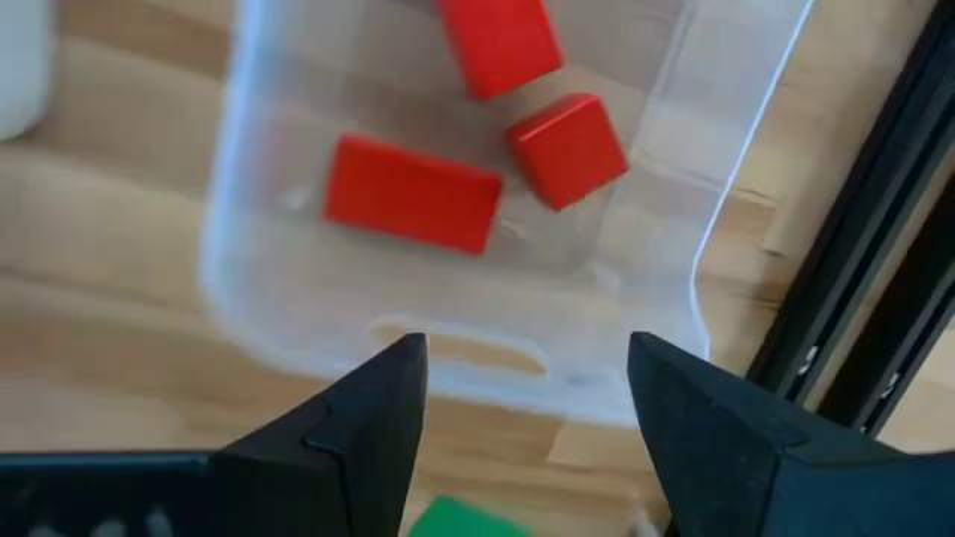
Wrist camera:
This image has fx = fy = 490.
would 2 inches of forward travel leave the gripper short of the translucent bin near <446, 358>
Yep.

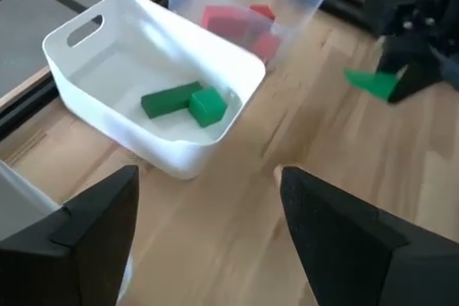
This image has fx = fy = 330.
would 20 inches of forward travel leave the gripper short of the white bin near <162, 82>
Nope.

